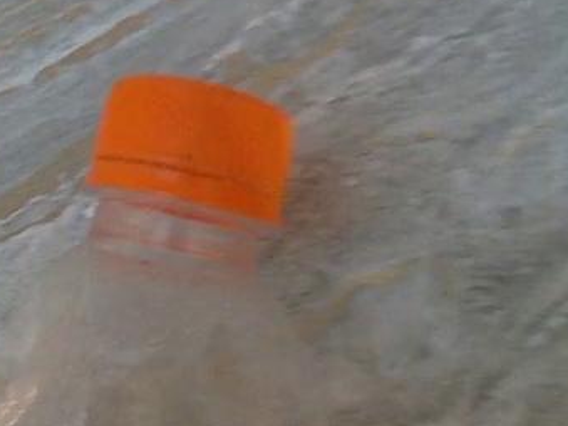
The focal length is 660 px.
How far is it from the spot at (37,93) over to the spot at (406,250)?
(1) 4.5 cm
(2) 8.8 cm
2

How far away does the spot at (98,83) sit from the point where this was shot?
(1) 14.0 cm
(2) 7.0 cm
1

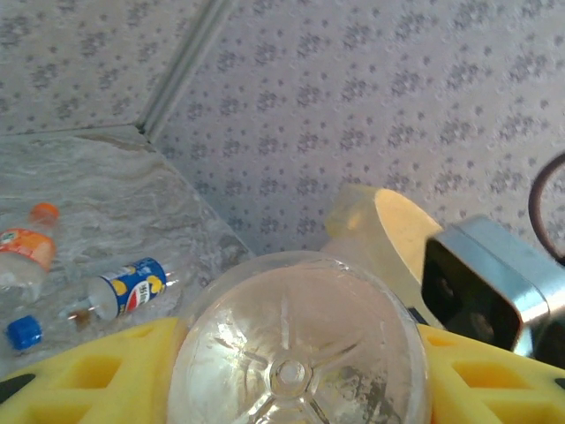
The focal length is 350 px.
How far is it from the spot at (156,190) over to the spot at (383,116)?
(1) 81.9 cm
(2) 43.9 cm
2

How far away does the spot at (534,283) sit from the point where this was shot?
(1) 9.8 cm
(2) 45.4 cm
(3) 97.6 cm
(4) 21.1 cm
1

